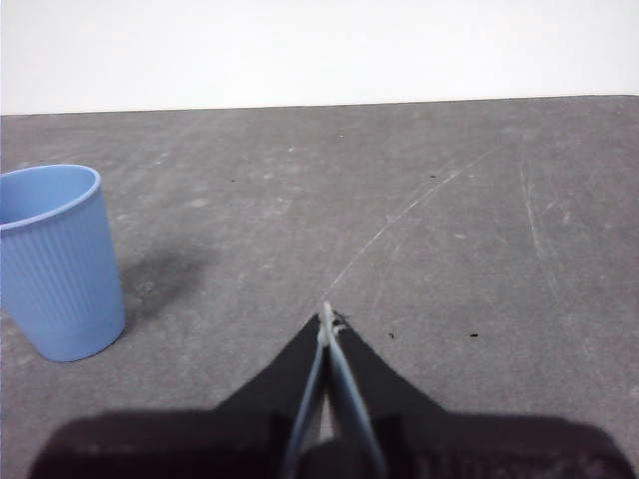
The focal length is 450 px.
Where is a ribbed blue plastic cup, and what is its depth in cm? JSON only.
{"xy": [61, 291], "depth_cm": 25.9}
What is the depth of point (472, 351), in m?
0.28
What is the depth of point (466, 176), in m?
0.48
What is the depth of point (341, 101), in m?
0.71
